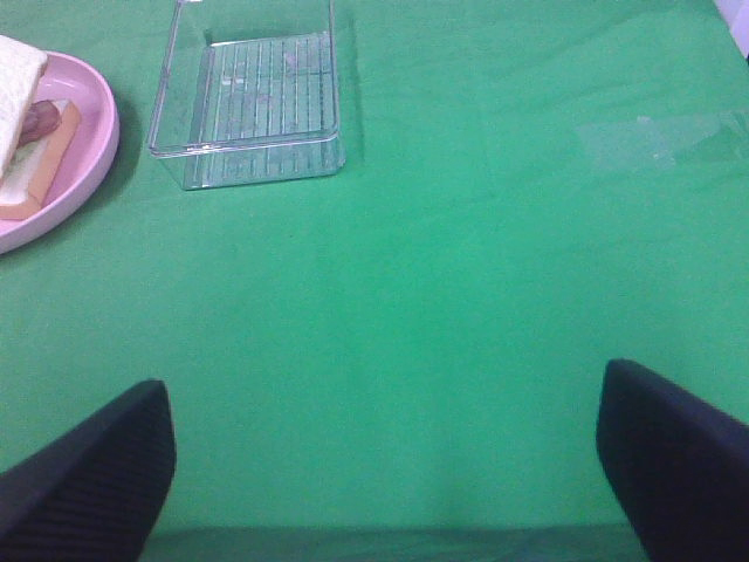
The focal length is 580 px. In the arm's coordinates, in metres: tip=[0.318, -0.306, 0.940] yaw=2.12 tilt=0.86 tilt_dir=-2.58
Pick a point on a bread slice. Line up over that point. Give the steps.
Bread slice: pixel (29, 176)
Where the gripper would land: (369, 512)
Gap right in the picture ≈ -0.244 m
Gap up in the picture ≈ 0.226 m
Picture right, in the arm's axes = (cos(yaw), sin(yaw)) = (cos(2.12), sin(2.12)) = (-0.522, 0.853)
Picture up, in the arm's axes = (-sin(yaw), cos(yaw)) = (-0.853, -0.522)
Move = gap right · picture right + gap up · picture up = -0.244 · (-0.522, 0.853) + 0.226 · (-0.853, -0.522) = (-0.065, -0.326) m
Goal = tip + move = (0.318, -0.306) + (-0.065, -0.326) = (0.253, -0.632) m
Length of the move = √((-0.065)² + (-0.326)²) = 0.332 m
Lined up already (within 0.02 m)? 0.332 ≥ 0.02, so no
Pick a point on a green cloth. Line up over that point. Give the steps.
Green cloth: pixel (380, 340)
Where the gripper would land: (369, 512)
Gap right in the picture ≈ 0.007 m
Gap up in the picture ≈ 0.097 m
Picture right, in the arm's axes = (cos(yaw), sin(yaw)) = (cos(2.12), sin(2.12)) = (-0.522, 0.853)
Picture up, in the arm's axes = (-sin(yaw), cos(yaw)) = (-0.853, -0.522)
Move = gap right · picture right + gap up · picture up = 0.007 · (-0.522, 0.853) + 0.097 · (-0.853, -0.522) = (-0.086, -0.045) m
Goal = tip + move = (0.318, -0.306) + (-0.086, -0.045) = (0.232, -0.351) m
Length of the move = √((-0.086)² + (-0.045)²) = 0.097 m
Lined up already (within 0.02 m)? 0.097 ≥ 0.02, so no
